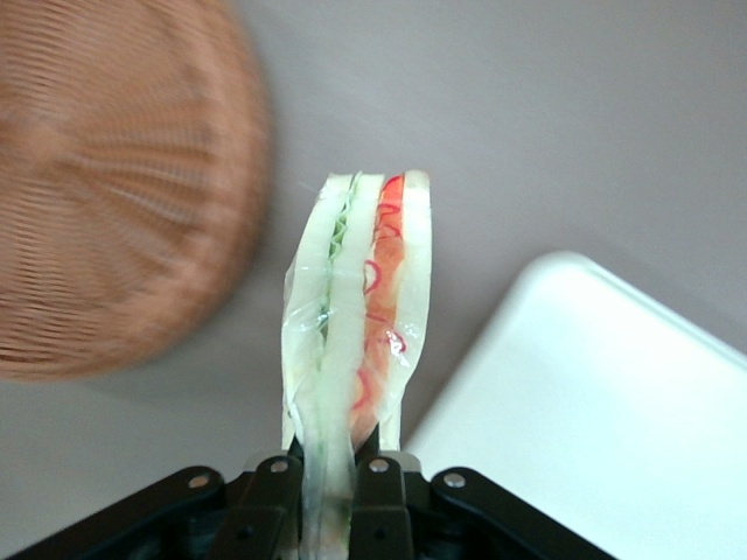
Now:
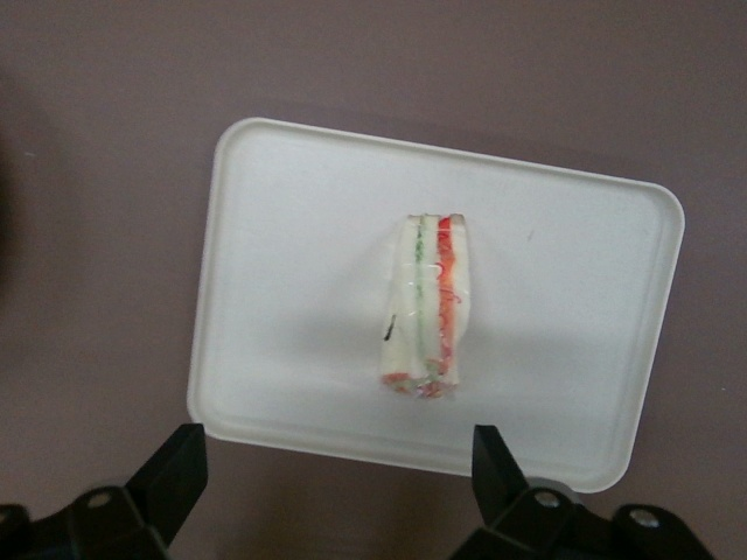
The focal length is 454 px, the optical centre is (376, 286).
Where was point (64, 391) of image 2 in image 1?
[246, 442]
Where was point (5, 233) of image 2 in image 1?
[255, 263]
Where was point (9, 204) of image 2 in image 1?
[275, 235]
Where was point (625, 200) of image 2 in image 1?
out of view
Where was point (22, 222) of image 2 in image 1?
[280, 259]
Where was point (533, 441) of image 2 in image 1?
out of view
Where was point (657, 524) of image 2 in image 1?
on the gripper
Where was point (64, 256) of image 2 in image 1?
hidden
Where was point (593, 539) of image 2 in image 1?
on the gripper
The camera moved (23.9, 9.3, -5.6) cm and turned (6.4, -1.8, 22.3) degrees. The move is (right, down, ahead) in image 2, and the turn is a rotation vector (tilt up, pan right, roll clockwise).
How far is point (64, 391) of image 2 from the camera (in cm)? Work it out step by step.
Same point in image 1: (246, 442)
Lens distortion: small
Without the rotation = (246, 442) rotated by (-6.4, 1.8, -22.3) degrees = (336, 536)
Parallax in x = 336 − 64 = 272 px
Pixels from centre = 336 − 376 = -40 px
Depth = (focal length × move right − pixels from centre × move ahead) / parallax = (454 × 23.9 − (-40) × (-5.6)) / 272 = (10850.6 − 224) / 272 = 10626.6 / 272 = 39.1 cm
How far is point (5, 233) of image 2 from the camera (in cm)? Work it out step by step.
Same point in image 1: (255, 263)
Lens distortion: small
Without the rotation = (255, 263) rotated by (-6.4, 1.8, -22.3) degrees = (279, 357)
Parallax in x = 279 − 5 = 274 px
Pixels from centre = 279 − 376 = -97 px
Depth = (focal length × move right − pixels from centre × move ahead) / parallax = (454 × 23.9 − (-97) × (-5.6)) / 274 = (10850.6 − 543.2) / 274 = 10307.4 / 274 = 37.6 cm
